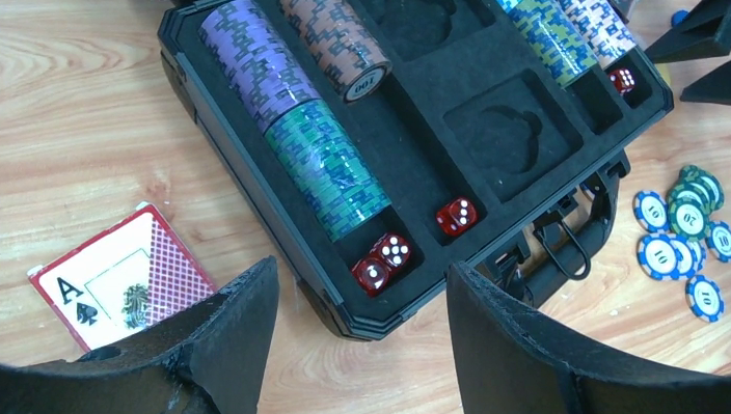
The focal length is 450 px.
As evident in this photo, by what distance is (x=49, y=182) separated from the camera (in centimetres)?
24.5

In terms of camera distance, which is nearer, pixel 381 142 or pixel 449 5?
pixel 381 142

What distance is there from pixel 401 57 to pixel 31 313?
255 millimetres

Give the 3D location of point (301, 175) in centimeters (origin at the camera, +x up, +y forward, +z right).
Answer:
(1.6, 23.0, -3.3)

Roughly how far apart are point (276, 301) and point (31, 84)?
8.85 inches

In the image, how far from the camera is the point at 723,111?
46.9 cm

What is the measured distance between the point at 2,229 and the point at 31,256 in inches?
0.80

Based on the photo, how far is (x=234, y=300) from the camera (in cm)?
10.2

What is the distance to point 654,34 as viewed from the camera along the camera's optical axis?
18.58 inches

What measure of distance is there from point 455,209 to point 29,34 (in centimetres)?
27.3

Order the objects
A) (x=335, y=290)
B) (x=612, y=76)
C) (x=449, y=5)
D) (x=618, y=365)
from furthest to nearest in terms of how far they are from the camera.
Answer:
(x=612, y=76) > (x=449, y=5) > (x=335, y=290) > (x=618, y=365)

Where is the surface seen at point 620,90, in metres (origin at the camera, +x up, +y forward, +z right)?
(0.093, 0.358, 0.204)

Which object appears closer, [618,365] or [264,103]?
[618,365]

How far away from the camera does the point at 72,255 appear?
8.59 inches

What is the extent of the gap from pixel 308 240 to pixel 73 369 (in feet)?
0.56

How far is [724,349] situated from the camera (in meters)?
0.36

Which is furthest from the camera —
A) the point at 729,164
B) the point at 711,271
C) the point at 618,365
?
the point at 729,164

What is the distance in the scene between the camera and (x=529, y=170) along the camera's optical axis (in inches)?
12.05

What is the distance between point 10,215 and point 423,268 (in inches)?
8.65

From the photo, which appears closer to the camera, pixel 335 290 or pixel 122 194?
pixel 335 290

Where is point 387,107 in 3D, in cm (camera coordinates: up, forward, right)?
(6.4, 29.1, 1.4)

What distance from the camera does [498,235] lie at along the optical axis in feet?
0.86

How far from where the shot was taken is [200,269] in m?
0.24
